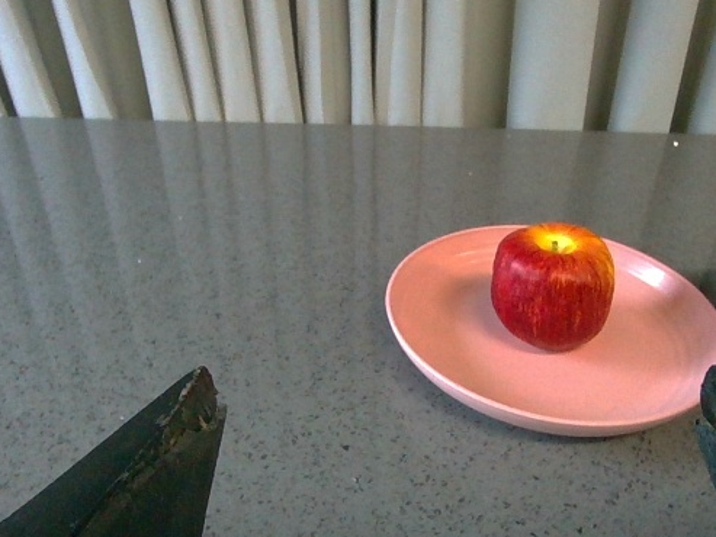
- required jaw opening for the apple at [555, 283] (metres): 0.065
- the apple at [555, 283] ↔ the plate at [440, 349] distance (metres): 0.078
- the plate at [440, 349] distance to camera (metres): 0.337
